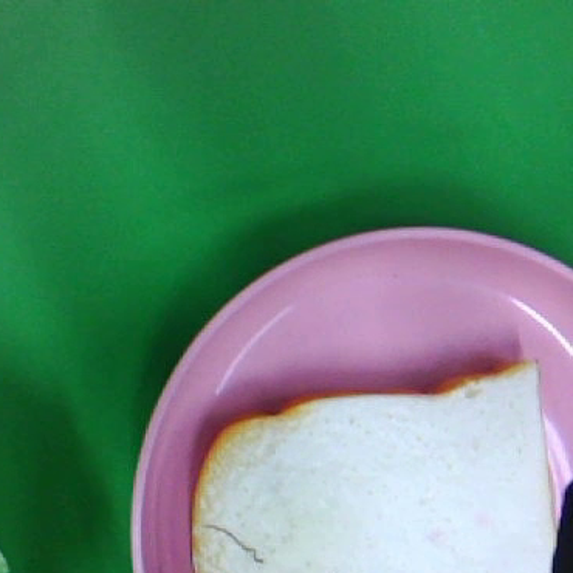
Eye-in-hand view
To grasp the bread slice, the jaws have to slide right.
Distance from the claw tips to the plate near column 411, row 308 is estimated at 19 cm.
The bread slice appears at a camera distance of 27 cm.
